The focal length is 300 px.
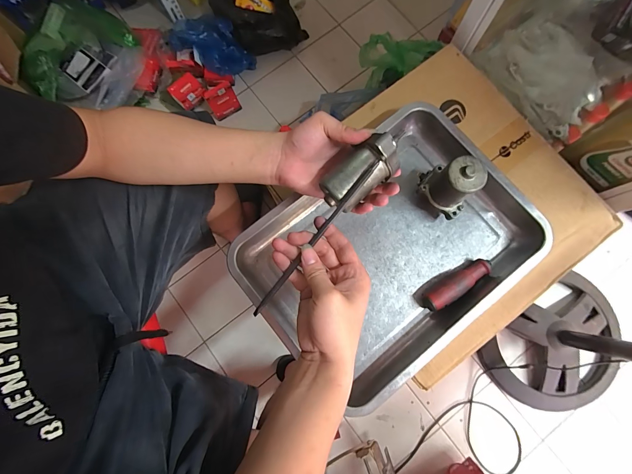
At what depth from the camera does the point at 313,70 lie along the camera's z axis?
101.4cm

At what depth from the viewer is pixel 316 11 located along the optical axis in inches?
41.51

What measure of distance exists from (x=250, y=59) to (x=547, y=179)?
0.883 m

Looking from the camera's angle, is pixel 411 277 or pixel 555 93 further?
pixel 555 93

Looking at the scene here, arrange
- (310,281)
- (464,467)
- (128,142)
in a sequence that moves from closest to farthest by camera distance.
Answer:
(310,281) < (128,142) < (464,467)

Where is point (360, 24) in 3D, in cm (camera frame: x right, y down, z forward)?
(15.6, -74.9, 103.9)

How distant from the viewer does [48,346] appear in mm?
284

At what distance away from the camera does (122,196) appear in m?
0.405

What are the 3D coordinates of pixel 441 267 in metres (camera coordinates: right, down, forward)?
(0.191, 0.046, 0.449)

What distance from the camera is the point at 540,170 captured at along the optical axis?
472mm

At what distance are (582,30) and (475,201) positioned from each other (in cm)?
43.3

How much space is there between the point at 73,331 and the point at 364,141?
37.0 centimetres

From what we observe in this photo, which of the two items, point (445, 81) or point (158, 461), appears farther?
point (445, 81)

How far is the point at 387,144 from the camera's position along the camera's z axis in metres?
0.313

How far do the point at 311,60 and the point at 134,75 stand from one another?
553mm

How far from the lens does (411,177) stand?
473mm

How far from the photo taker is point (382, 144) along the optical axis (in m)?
0.312

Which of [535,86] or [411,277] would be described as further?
[535,86]

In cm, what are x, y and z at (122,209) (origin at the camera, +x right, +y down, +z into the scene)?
(-26.5, -3.8, 40.6)

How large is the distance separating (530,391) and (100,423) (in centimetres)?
98.3

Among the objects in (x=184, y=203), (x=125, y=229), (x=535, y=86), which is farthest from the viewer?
(x=535, y=86)

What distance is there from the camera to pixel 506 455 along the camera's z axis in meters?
0.806

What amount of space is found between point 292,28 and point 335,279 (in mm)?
950
